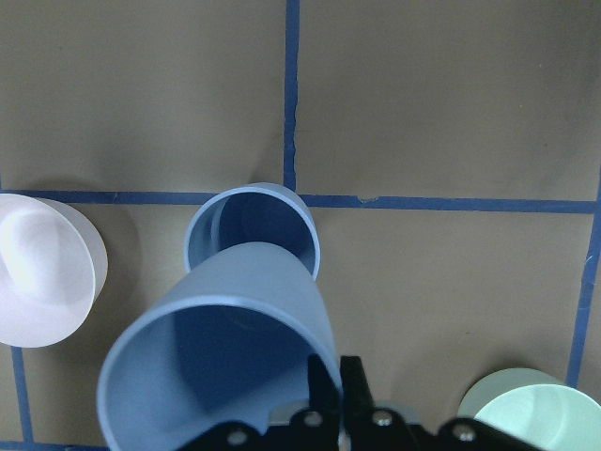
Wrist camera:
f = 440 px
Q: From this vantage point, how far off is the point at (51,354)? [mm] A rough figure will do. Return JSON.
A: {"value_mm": 382}
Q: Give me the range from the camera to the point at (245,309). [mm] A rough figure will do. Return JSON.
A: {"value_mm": 245}
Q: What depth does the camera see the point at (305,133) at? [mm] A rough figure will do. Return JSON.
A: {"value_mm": 335}
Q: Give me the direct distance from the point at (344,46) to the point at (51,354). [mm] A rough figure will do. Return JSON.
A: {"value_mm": 356}
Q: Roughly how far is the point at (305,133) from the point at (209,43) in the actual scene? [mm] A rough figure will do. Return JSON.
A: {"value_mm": 97}
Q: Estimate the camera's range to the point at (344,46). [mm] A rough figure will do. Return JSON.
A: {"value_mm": 320}
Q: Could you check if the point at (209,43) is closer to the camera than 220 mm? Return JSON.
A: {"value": false}
